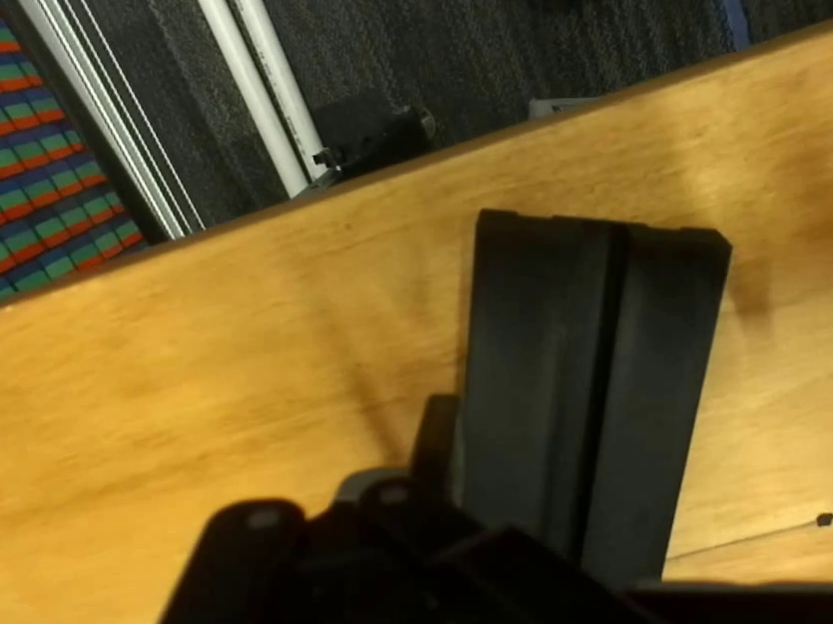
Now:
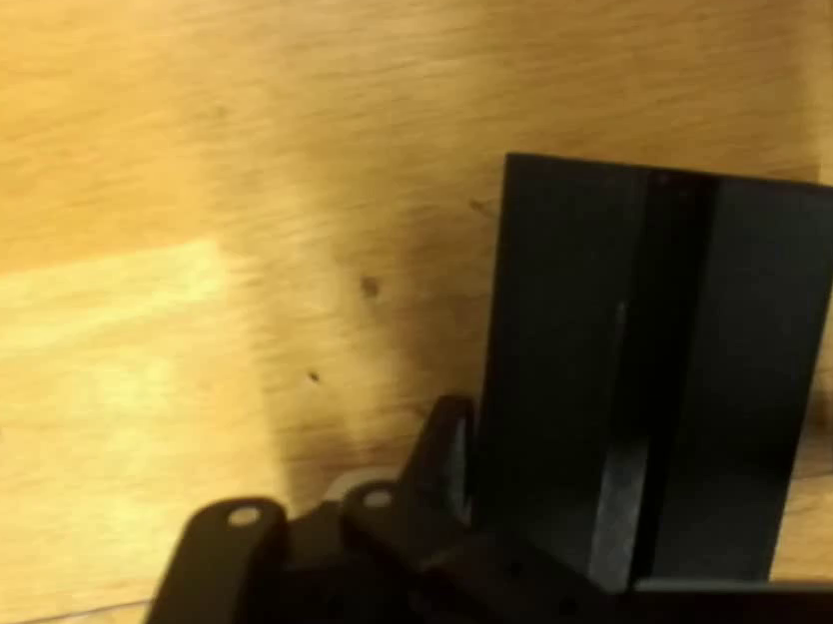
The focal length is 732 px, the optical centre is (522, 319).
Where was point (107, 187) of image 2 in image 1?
out of view
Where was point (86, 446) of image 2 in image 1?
out of view
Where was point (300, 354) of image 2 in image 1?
out of view
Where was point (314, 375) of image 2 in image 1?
out of view
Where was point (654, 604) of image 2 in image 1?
on the gripper
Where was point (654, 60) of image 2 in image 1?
out of view
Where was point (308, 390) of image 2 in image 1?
out of view
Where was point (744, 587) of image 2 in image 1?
on the gripper
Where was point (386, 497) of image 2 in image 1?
on the gripper
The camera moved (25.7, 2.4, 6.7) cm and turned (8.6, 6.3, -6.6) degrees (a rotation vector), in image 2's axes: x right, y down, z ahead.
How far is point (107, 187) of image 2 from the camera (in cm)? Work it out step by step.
In image 1: out of view, so can't triangulate
Estimated depth ≈ 14.0 cm
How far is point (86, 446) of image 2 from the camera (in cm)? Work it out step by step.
In image 1: out of view, so can't triangulate
Estimated depth ≈ 15.3 cm
